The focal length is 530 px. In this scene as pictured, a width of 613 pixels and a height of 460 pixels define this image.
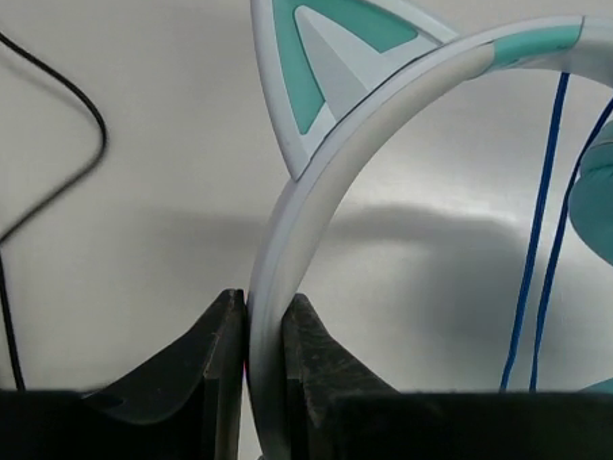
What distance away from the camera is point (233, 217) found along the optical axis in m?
0.25

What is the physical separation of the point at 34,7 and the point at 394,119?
23.4 cm

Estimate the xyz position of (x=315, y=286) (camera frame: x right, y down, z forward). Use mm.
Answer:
(4, 26, 249)

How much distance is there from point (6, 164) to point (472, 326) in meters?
0.24

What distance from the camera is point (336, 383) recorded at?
83 mm

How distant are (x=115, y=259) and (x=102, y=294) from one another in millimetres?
18

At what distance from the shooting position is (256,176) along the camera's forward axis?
0.26 metres

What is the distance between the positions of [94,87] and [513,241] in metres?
0.22

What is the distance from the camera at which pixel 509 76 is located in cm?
27.2

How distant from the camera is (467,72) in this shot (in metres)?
0.13

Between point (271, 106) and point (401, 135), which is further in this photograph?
point (401, 135)

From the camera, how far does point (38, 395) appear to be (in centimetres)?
3.4

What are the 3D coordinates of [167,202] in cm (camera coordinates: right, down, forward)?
(-6.7, -1.3, 25.4)

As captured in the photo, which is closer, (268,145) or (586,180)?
(586,180)

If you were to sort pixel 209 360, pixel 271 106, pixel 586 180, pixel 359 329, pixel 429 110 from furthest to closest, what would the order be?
1. pixel 429 110
2. pixel 359 329
3. pixel 586 180
4. pixel 271 106
5. pixel 209 360

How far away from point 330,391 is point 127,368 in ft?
0.61

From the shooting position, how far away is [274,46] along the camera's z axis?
4.84 inches

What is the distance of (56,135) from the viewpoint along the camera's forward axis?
25.7cm

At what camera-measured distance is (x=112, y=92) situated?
0.26 m

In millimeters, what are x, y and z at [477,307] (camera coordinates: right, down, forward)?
(80, 37, 251)

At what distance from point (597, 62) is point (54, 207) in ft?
0.75

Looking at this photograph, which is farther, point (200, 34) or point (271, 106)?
point (200, 34)

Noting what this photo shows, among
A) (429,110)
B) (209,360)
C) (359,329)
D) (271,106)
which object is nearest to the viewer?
(209,360)
